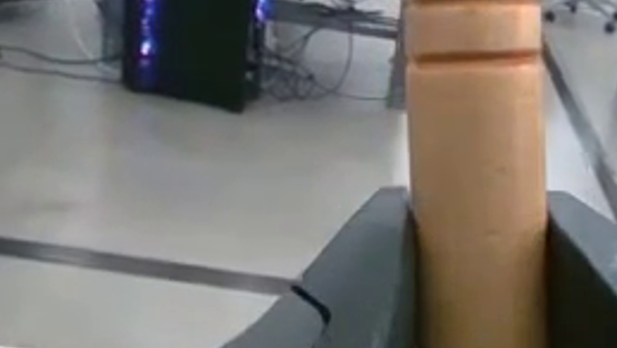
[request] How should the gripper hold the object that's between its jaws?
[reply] Firmly, so it doesn't slip
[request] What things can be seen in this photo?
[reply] A tan handle, grey gripper jaws, a black computer case, cables, chair wheels and a pale floor
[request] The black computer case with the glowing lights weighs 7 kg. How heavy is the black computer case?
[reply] 7 kg
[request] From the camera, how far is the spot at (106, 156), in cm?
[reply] 249
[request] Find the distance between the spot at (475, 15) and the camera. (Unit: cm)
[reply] 9
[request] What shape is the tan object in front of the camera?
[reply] Long and roughly cylindrical
